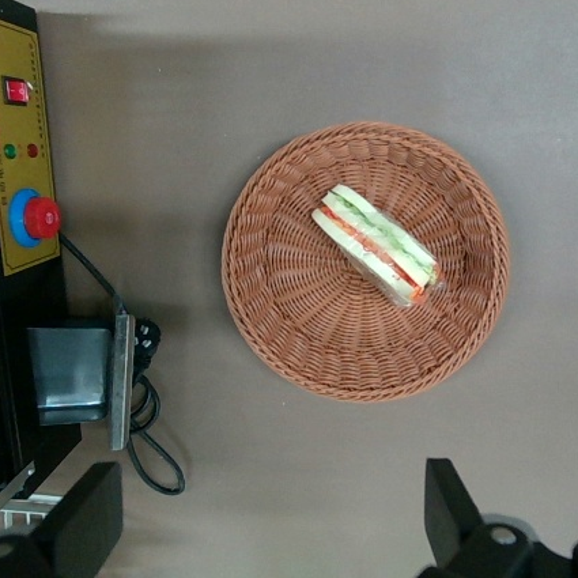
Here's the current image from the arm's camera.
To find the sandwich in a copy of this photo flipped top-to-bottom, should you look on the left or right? right
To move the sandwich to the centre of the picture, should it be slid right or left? left
